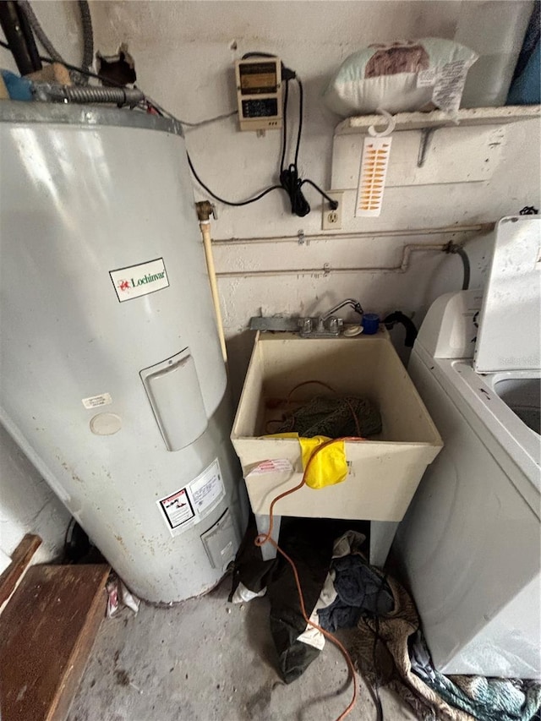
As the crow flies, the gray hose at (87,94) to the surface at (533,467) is 146.4 centimeters.
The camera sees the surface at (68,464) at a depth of 115.2 centimeters.
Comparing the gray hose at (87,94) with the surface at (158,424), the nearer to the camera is the gray hose at (87,94).
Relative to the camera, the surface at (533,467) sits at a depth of 100.5 centimeters.
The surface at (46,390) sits 100.2 centimeters from the camera.
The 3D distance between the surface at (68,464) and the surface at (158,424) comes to 29.6 centimeters.
